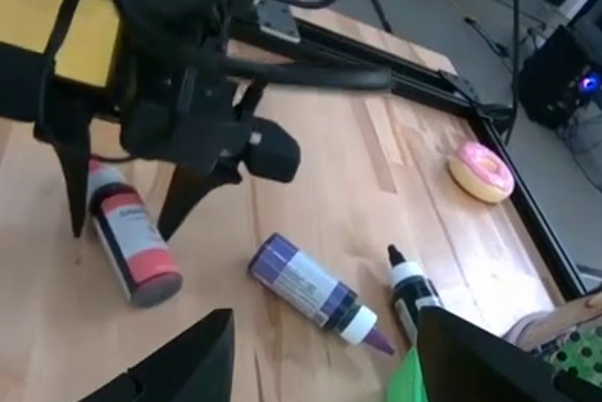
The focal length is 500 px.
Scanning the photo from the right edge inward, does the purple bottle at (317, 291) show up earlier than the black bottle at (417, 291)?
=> No.
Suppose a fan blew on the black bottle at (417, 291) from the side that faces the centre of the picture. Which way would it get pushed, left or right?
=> Right.
